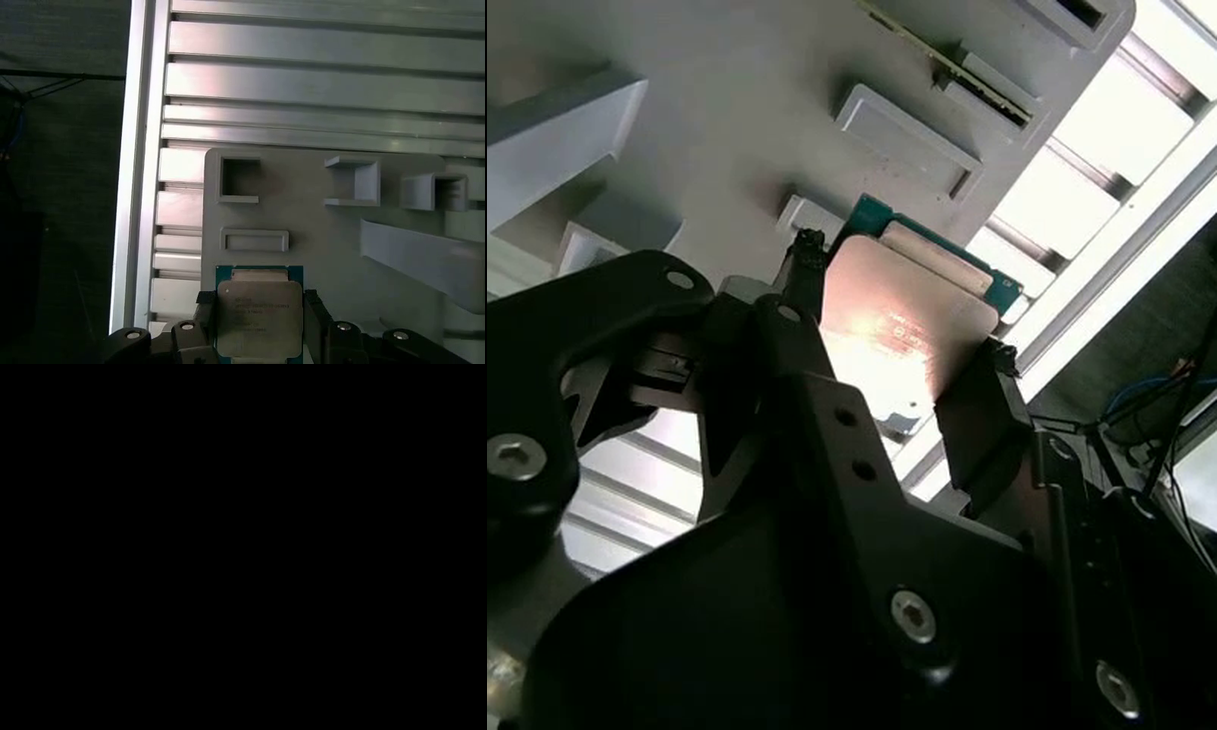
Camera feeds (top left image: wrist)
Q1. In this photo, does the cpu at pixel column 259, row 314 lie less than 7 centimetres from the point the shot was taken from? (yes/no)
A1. no

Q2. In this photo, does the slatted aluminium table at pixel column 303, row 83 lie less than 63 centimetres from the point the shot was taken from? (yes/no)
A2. yes

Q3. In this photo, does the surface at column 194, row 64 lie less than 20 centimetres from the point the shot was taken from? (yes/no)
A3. no

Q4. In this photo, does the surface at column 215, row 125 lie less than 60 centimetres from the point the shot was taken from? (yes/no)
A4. yes

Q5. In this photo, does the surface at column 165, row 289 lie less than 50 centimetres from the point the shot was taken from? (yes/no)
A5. yes

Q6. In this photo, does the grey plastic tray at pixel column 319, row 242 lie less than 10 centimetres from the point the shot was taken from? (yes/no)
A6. no

